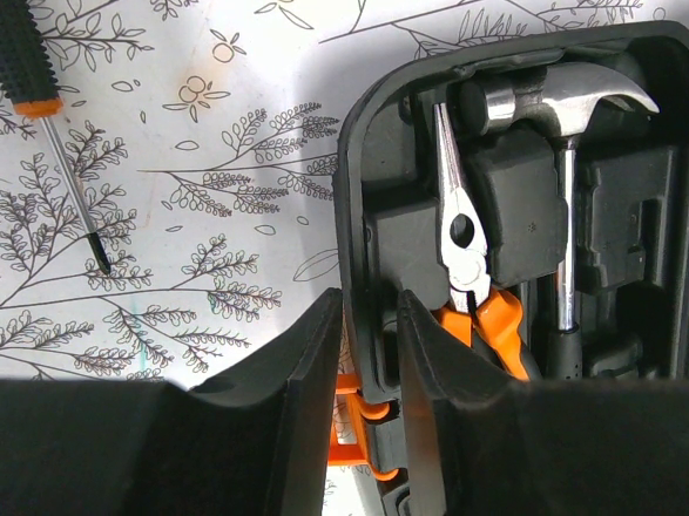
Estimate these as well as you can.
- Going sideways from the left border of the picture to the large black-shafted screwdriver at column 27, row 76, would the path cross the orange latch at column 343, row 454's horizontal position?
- no
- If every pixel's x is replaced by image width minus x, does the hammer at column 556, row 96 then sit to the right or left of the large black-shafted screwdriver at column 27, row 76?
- left
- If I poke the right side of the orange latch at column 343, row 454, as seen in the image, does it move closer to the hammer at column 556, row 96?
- no
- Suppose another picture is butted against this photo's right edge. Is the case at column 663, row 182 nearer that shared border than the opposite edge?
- yes
